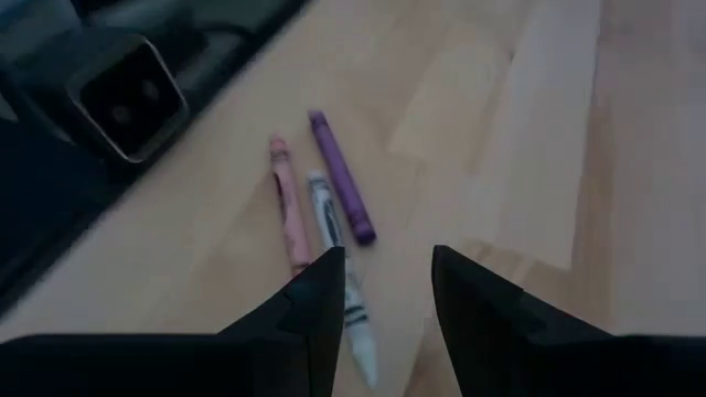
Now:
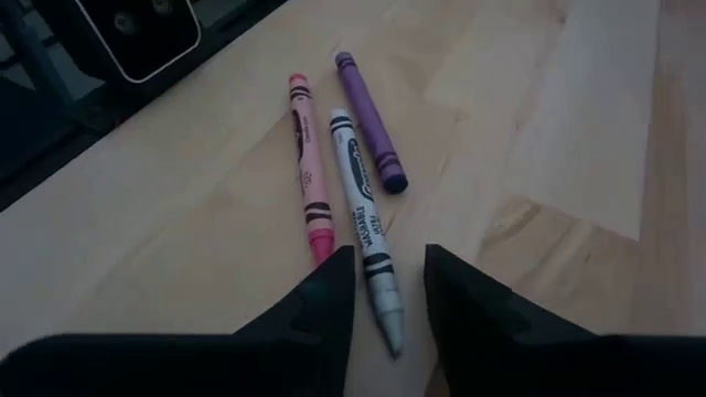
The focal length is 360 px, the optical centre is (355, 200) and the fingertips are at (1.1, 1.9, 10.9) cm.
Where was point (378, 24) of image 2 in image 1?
[345, 76]
